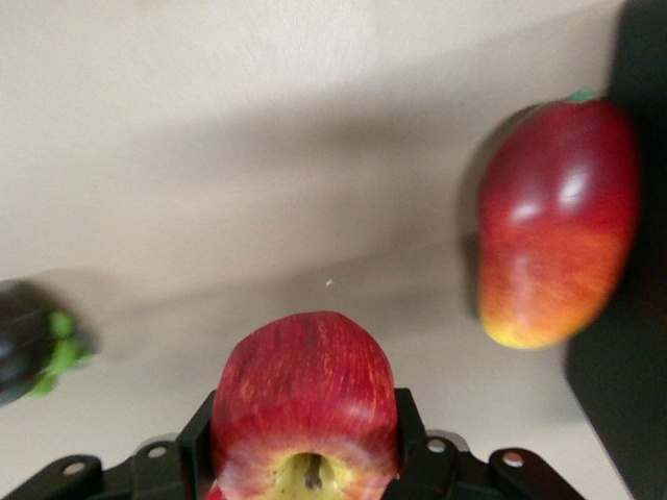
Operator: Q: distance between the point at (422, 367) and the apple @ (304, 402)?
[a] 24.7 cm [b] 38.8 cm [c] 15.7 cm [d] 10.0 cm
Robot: c
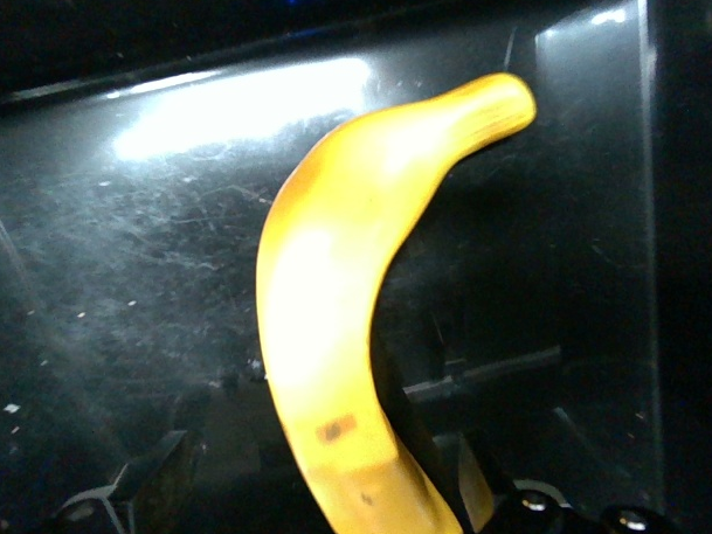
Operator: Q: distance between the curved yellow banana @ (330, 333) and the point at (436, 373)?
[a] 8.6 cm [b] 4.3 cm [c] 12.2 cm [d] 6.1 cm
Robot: d
